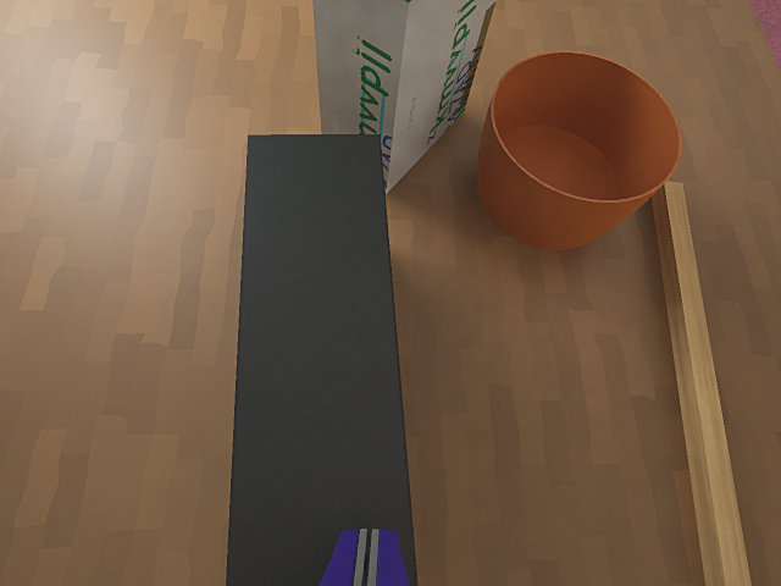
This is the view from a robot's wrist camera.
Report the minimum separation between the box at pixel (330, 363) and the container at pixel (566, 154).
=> Approximately 56 millimetres
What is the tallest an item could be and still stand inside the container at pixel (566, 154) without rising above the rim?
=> Approximately 45 millimetres
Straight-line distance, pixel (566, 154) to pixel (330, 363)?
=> Approximately 197 millimetres
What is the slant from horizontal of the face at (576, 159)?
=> Approximately 0 degrees
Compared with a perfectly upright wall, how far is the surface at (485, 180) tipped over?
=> Approximately 9 degrees
